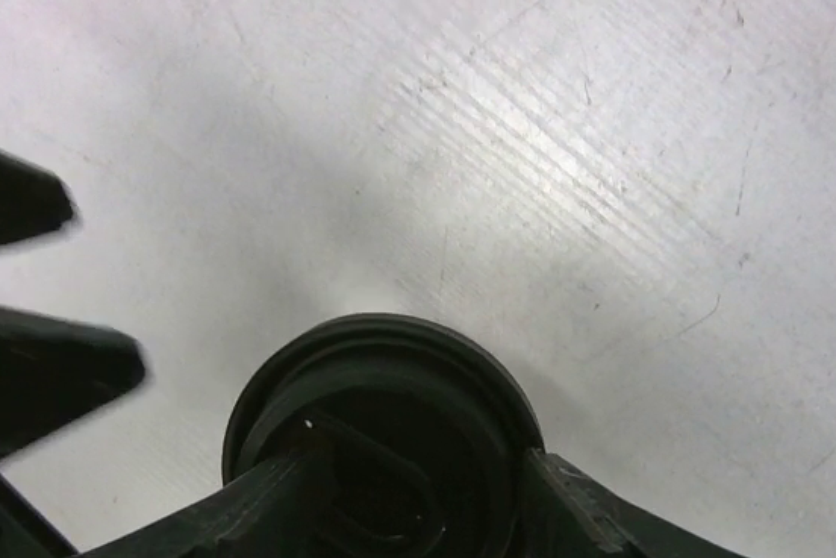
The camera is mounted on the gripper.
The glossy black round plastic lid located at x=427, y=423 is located 7 mm from the end effector's fingertips.
